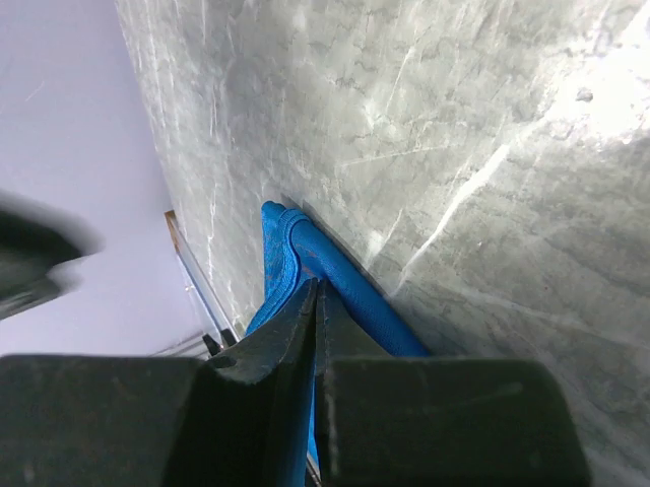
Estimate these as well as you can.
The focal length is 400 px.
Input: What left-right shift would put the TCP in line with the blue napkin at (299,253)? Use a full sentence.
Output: In the left-right direction, the blue napkin is displaced from the claw by 8 mm to the left.
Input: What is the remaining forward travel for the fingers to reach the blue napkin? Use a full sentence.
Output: Ignoring sideways offset, the blue napkin is ahead of the fingertips along the approach axis by 12 mm.
